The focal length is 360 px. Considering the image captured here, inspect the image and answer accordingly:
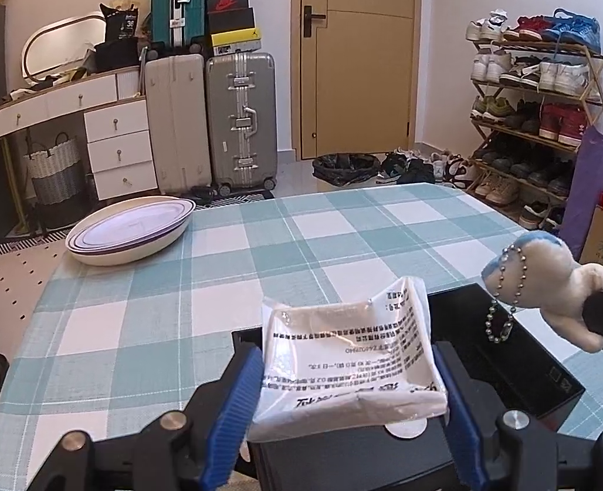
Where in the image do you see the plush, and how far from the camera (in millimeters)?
[548, 277], 106 millimeters

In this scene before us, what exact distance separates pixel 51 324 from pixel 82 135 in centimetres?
188.4

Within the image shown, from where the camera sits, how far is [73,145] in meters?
1.64

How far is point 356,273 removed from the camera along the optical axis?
397 mm

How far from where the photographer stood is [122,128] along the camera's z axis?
1.60 meters

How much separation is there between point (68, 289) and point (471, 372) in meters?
0.45

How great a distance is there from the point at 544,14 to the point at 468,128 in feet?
3.02

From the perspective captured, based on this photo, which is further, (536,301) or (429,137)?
(429,137)

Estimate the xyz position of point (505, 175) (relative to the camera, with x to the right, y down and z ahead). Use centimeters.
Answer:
(95.9, -34.4, 149.3)

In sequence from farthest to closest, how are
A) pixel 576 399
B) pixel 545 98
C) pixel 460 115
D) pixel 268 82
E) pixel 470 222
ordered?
pixel 460 115 → pixel 268 82 → pixel 545 98 → pixel 470 222 → pixel 576 399

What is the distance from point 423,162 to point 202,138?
1.25m

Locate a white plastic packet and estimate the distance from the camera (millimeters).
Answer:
(349, 353), 126 millimeters

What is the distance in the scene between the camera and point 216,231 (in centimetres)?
50.3

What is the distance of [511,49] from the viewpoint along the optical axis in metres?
1.32

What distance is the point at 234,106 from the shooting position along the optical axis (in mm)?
1686

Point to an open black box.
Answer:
[513, 353]

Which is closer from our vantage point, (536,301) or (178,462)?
(178,462)

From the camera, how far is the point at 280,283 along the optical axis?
0.39m

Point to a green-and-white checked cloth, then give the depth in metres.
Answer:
[208,312], 0.344 metres

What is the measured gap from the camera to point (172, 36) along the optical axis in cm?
148.0

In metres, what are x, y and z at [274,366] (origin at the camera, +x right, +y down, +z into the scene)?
(-0.010, 0.043, 0.124)
